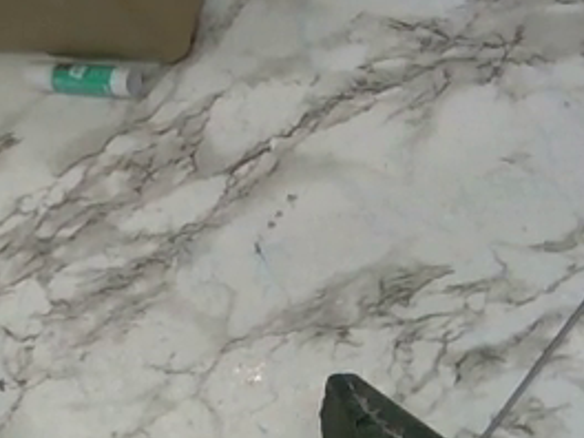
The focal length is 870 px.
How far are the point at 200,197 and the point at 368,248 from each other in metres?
0.111

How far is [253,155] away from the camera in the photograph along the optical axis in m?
0.533

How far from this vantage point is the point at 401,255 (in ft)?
1.604

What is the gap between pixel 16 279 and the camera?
0.564m

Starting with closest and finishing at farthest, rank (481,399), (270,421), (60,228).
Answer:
(481,399) → (270,421) → (60,228)

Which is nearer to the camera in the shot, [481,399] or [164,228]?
[481,399]

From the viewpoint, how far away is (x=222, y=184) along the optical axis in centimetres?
53.5

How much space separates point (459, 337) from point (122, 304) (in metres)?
0.203

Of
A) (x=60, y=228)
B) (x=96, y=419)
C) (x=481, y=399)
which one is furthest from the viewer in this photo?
(x=60, y=228)

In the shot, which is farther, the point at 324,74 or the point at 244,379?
the point at 324,74

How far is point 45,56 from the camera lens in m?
0.606

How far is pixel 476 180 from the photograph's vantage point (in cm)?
48.8

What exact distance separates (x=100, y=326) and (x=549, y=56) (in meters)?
0.301

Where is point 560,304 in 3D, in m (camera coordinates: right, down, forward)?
(0.133, 0.044, 0.457)

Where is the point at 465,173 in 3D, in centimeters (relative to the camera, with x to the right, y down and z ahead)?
(9.2, -2.4, 49.1)

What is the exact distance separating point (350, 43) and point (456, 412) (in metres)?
0.223

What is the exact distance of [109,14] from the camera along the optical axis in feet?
1.629

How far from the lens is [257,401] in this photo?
0.490 meters

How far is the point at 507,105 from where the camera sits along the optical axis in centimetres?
49.4

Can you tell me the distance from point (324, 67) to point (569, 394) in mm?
231

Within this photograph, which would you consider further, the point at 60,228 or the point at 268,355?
the point at 60,228

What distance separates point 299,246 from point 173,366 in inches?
4.07

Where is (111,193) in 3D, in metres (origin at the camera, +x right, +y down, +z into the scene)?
(-0.118, -0.017, 0.559)
